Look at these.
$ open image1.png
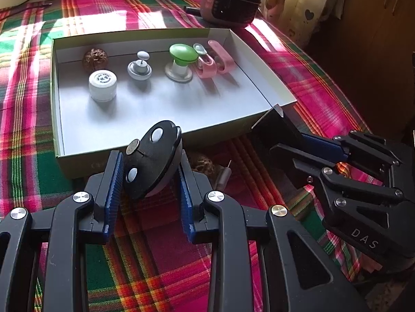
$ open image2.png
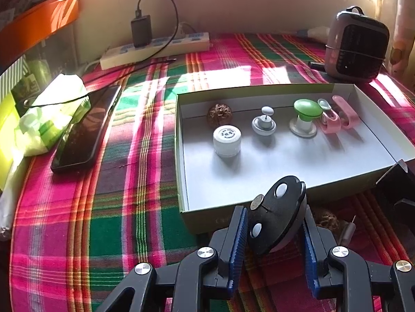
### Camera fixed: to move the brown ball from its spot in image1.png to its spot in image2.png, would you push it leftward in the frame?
no

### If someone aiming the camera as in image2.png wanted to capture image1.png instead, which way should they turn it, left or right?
right

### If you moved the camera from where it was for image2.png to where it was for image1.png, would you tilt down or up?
down

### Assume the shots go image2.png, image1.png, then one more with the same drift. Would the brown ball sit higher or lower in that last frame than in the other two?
higher

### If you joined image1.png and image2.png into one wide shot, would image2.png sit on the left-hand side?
yes

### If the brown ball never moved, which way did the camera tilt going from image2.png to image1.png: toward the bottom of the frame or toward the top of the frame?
toward the bottom of the frame

